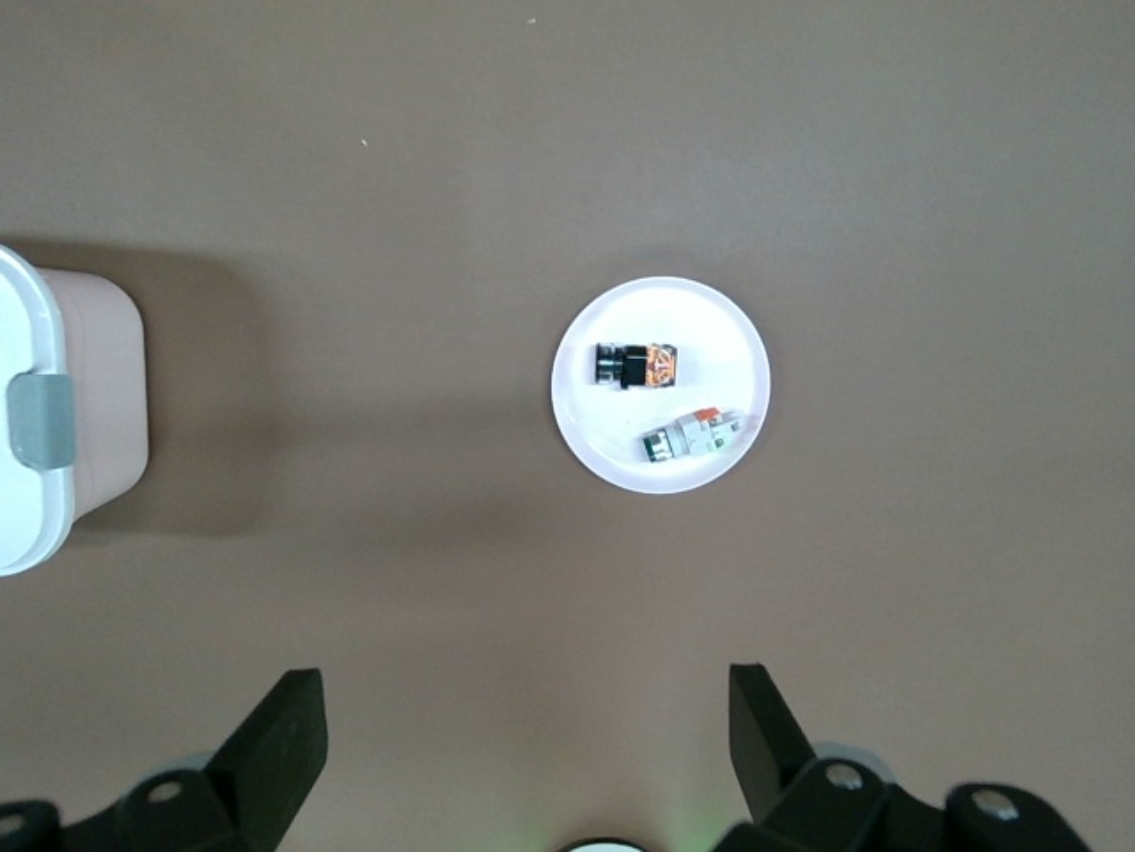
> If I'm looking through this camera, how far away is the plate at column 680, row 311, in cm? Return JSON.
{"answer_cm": 58.3}
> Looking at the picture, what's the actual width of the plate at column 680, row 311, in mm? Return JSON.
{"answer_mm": 186}
